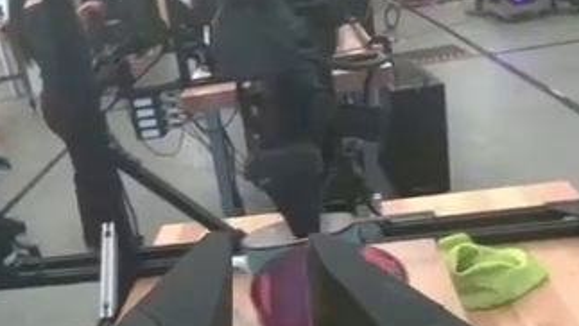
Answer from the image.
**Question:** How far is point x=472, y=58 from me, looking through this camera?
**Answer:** 17.7 ft

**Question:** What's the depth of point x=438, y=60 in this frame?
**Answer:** 17.7 ft

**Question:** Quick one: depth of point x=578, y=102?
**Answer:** 13.4 ft

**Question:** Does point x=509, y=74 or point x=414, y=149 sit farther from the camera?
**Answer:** point x=509, y=74

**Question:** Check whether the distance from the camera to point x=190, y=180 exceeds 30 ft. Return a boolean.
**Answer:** false

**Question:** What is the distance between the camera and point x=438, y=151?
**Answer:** 10.2 ft

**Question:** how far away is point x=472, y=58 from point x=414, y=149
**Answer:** 8.6 ft

